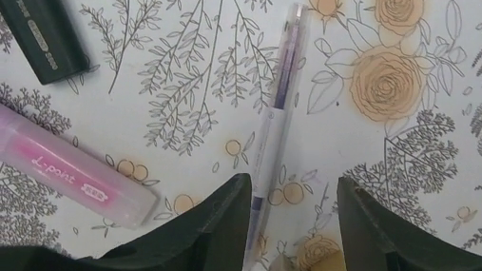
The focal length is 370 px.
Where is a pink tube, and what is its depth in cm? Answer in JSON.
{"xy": [76, 178], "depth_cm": 18.2}
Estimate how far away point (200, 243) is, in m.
0.081
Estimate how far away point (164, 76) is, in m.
0.190
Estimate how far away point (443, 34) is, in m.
0.197
